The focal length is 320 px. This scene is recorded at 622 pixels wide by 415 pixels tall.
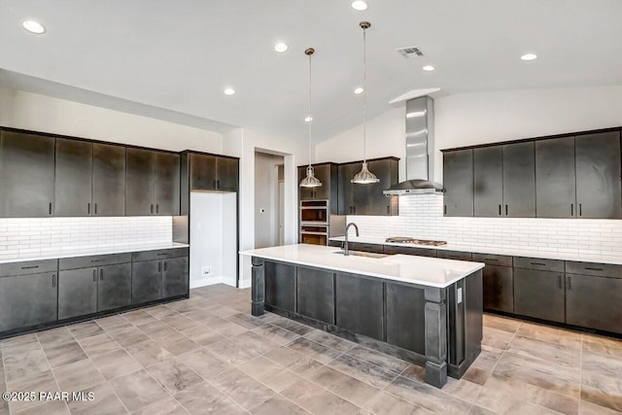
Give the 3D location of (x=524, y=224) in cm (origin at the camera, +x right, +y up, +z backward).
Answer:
(321, -25, -485)

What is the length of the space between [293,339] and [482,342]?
7.12ft

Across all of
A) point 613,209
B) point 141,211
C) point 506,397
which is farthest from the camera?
point 141,211

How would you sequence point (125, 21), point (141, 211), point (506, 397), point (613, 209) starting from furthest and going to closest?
1. point (141, 211)
2. point (613, 209)
3. point (125, 21)
4. point (506, 397)

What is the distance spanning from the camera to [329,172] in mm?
6695

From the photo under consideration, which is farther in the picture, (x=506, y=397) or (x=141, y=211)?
(x=141, y=211)

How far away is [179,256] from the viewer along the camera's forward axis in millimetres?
5320

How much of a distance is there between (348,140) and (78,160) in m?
4.93

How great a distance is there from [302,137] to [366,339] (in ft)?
15.8

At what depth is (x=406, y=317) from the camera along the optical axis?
10.5 feet

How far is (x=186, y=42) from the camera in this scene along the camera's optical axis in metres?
3.52

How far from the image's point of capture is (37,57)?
346 cm

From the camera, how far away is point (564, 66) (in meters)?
3.79

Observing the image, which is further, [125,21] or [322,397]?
[125,21]

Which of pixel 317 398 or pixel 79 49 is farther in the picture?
pixel 79 49

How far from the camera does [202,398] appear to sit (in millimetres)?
2611

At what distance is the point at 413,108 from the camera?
571cm

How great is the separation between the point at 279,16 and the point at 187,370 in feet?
11.9

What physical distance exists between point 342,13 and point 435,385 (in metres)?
3.60

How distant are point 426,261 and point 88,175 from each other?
4.71 metres

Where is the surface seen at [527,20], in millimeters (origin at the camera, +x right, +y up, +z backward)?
(1981, 1710, -2949)

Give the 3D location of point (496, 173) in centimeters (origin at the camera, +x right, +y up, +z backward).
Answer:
(278, 51, -483)

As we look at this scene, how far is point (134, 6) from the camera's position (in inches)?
115
